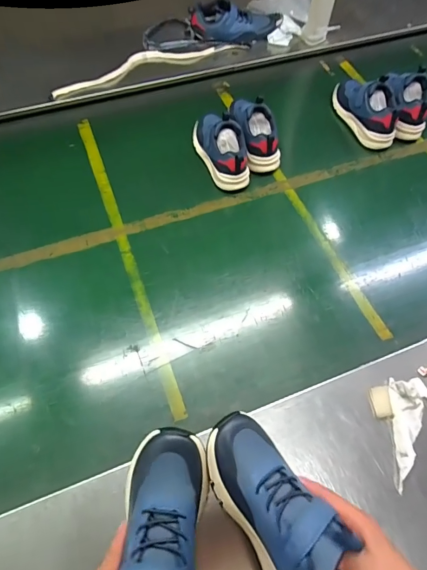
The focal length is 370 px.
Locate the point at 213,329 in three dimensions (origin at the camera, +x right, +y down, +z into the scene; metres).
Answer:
(-0.001, 0.071, 0.597)

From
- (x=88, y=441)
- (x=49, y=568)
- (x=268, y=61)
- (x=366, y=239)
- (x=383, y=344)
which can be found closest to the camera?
(x=49, y=568)

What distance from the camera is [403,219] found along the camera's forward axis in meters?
0.71

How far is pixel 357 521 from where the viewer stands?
365 mm

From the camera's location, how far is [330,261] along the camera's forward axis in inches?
26.03

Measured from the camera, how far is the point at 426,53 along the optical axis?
38.40 inches

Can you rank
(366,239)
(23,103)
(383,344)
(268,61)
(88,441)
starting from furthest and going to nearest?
(268,61), (23,103), (366,239), (383,344), (88,441)

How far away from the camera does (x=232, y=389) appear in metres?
0.55

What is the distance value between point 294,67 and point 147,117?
0.44 meters

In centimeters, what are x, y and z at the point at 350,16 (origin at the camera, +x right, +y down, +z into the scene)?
(39.2, -77.2, 103.8)

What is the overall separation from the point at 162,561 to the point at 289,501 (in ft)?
0.41

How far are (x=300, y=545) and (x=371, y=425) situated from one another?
0.779 ft

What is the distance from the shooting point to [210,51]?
903 millimetres

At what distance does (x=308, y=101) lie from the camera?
0.99 metres

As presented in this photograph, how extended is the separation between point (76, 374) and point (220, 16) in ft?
2.89

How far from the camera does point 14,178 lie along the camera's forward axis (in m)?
0.75

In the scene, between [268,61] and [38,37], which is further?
[38,37]

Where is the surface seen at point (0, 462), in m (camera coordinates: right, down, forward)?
(-0.282, 0.235, 0.493)

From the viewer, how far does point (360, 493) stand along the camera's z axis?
0.48 metres

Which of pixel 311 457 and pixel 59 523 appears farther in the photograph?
pixel 311 457

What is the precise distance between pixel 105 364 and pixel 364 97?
0.72 meters

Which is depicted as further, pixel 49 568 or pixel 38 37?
pixel 38 37

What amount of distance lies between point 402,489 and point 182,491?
0.988 ft
